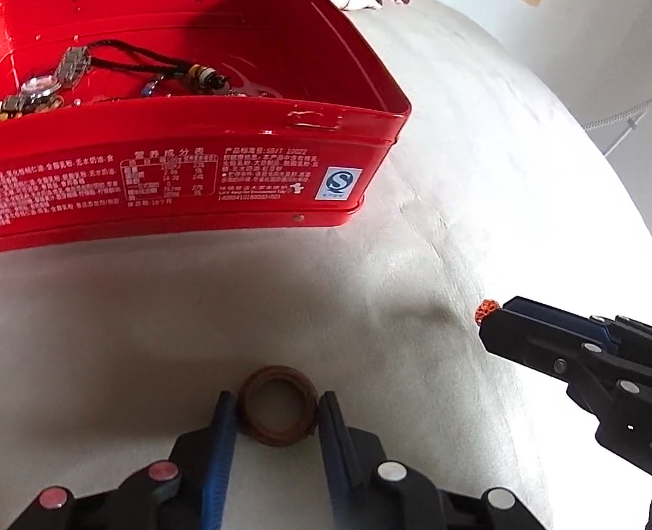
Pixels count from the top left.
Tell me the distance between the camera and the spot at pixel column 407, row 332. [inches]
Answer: The range from the camera to the spot at pixel column 407, row 332 is 6 inches.
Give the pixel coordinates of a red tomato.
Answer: I'd need a view that shows the red tomato, and this one doesn't.
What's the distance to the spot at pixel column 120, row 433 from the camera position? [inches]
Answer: Measured from the camera, the spot at pixel column 120, row 433 is 4 inches away.
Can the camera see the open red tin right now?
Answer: yes
